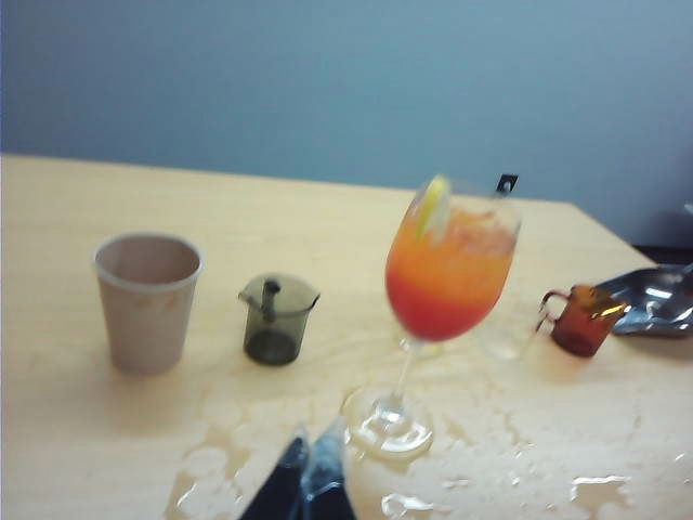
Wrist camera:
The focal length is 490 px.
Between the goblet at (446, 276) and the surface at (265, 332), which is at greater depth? The surface at (265, 332), by depth.
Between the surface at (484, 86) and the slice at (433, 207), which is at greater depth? The surface at (484, 86), by depth.
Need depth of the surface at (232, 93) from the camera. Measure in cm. 171 cm from the camera.
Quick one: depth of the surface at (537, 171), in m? It's about 2.32 m away.
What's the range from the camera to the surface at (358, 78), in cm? It's roughly 181 cm from the lens.
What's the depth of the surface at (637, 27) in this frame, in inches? Somewhere near 79 in.
